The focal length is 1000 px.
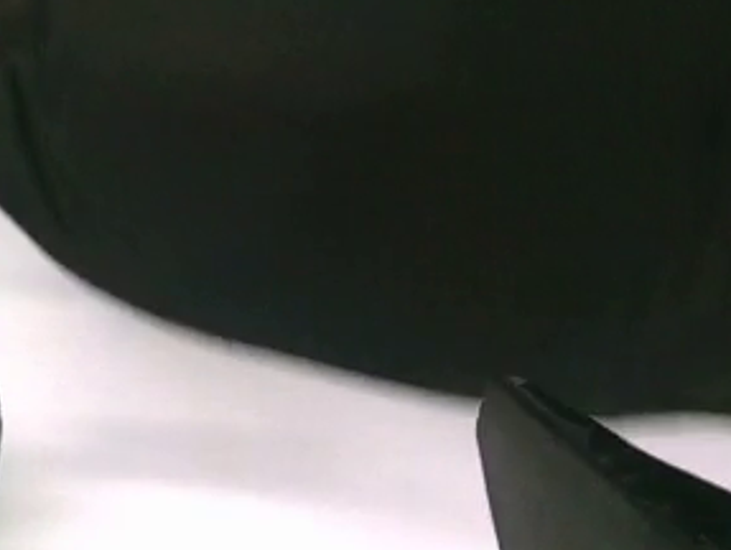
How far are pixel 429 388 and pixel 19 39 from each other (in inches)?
3.84

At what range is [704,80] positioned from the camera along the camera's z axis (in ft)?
0.51

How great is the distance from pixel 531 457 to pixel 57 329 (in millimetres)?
107

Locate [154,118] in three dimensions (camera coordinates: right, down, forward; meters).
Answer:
(-0.035, -0.026, 0.161)

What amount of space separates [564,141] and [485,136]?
1.2 cm

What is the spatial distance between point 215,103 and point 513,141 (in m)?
0.05

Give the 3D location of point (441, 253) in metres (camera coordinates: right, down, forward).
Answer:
(0.013, -0.004, 0.173)

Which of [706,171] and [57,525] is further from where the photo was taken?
[57,525]

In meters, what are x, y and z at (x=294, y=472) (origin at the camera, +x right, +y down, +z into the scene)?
(-0.015, 0.041, 0.206)

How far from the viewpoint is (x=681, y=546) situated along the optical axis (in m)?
0.09

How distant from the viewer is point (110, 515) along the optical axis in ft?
0.71

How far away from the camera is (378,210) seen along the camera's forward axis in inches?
6.64

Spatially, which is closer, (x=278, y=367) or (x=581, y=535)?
(x=581, y=535)

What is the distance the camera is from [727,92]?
15.7 centimetres

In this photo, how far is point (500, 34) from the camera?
0.501 feet

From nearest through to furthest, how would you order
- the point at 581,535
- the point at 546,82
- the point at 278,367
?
the point at 581,535 < the point at 546,82 < the point at 278,367

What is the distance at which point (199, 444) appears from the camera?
0.20 m

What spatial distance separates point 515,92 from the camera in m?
0.16

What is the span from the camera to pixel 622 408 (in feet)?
0.63

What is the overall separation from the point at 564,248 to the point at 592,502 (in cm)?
7.2

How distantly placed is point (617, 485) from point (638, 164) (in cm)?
7.4

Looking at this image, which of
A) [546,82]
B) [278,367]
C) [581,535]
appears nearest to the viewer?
[581,535]

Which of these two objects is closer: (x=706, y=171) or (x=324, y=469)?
(x=706, y=171)
